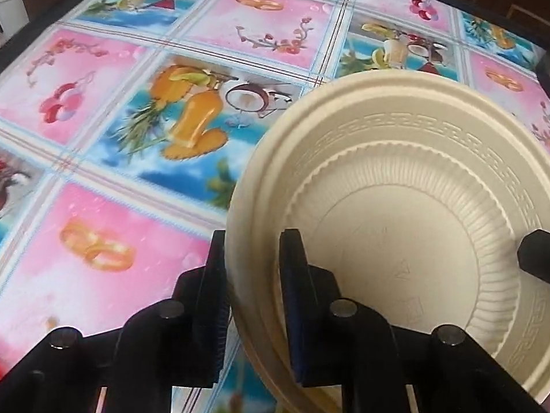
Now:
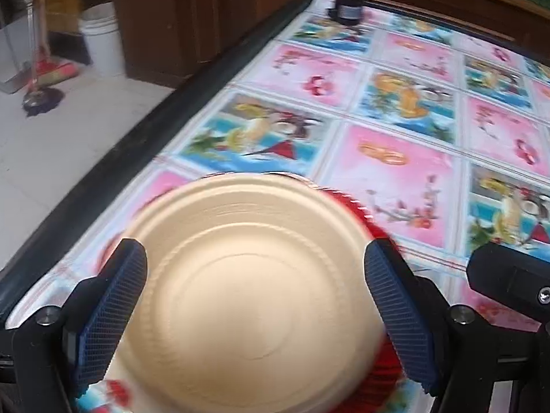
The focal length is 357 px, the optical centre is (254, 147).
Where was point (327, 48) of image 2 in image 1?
[116, 27]
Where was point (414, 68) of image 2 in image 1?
[243, 46]
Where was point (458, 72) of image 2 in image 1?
[328, 45]
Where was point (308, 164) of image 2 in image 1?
out of view
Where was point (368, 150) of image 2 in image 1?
[74, 238]
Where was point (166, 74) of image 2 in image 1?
hidden
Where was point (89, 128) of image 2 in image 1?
out of view
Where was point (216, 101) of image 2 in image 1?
out of view
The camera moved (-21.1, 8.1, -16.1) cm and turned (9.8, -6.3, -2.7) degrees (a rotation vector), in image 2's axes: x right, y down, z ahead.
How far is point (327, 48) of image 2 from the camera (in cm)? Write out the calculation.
Match in image 1: (116, 27)
Lens distortion: too large to triangulate
Estimated depth ≈ 52.3 cm
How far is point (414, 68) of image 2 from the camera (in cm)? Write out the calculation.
Match in image 1: (243, 46)
Lens distortion: too large to triangulate
Estimated depth ≈ 48.6 cm
